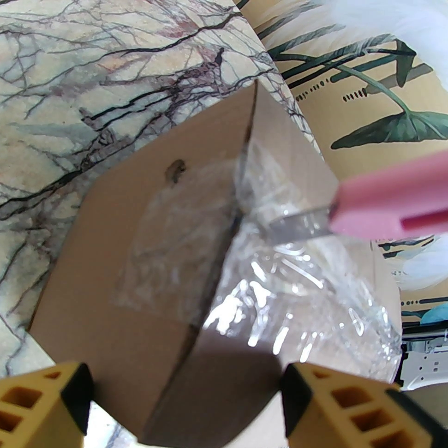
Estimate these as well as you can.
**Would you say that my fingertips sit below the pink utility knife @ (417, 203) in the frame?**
yes

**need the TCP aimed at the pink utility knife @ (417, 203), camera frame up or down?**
up

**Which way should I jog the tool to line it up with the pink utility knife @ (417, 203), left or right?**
right

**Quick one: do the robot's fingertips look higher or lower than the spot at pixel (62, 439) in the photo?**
higher

